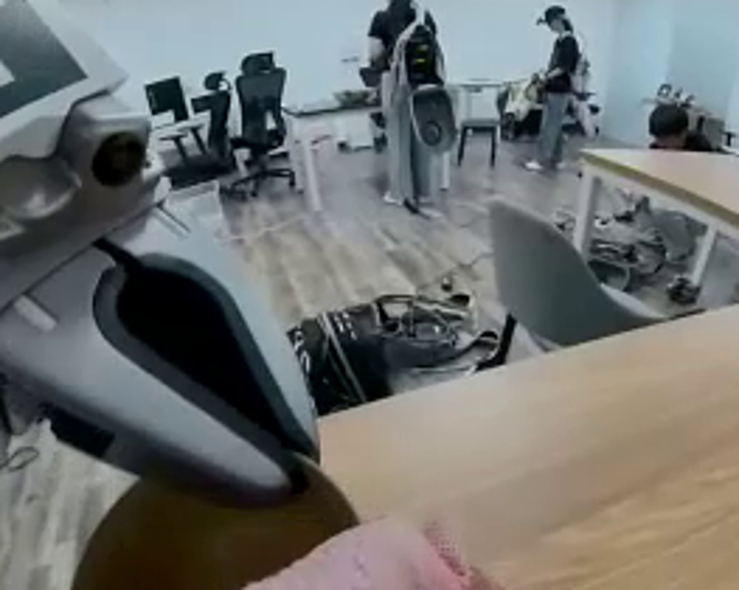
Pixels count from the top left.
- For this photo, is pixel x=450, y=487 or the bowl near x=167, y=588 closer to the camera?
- The closer one is the bowl near x=167, y=588.
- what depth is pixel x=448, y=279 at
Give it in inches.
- Pixel x=448, y=279 sits about 95.0in away.
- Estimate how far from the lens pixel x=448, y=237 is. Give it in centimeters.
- I'd say 293.5cm.
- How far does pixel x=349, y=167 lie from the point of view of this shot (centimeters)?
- Somewhere near 482.1cm.
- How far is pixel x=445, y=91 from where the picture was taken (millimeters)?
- Its depth is about 3010mm.
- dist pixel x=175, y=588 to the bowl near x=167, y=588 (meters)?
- I get 0.003m.
